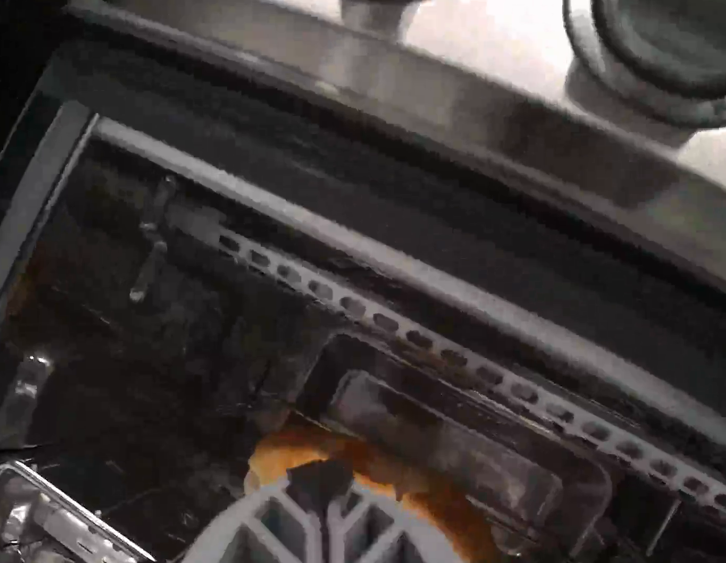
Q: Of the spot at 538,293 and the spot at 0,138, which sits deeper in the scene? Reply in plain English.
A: The spot at 0,138 is the farther one.
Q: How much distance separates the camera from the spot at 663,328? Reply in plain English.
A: 115 mm or so.
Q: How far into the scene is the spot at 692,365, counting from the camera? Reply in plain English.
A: It's about 113 mm away.
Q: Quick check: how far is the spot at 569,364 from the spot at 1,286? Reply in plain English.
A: Best guess: 160 mm.
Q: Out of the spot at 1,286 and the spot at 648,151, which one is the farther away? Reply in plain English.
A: I'd go with the spot at 1,286.
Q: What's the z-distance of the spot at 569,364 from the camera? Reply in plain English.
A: The camera is 123 mm from the spot at 569,364.
